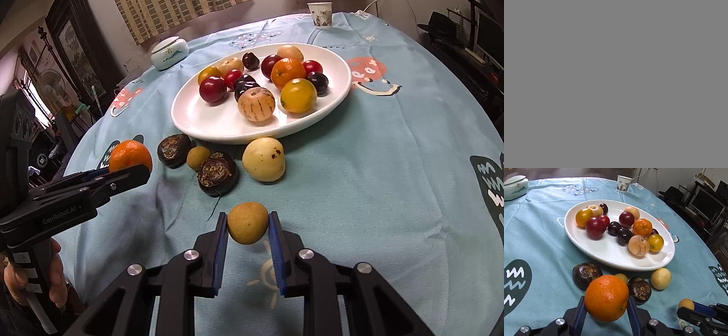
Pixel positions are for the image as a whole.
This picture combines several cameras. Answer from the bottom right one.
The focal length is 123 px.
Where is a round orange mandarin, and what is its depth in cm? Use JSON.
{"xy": [606, 298], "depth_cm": 9.7}
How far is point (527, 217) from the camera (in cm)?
26.2
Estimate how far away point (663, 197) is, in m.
1.144
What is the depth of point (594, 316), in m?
0.102
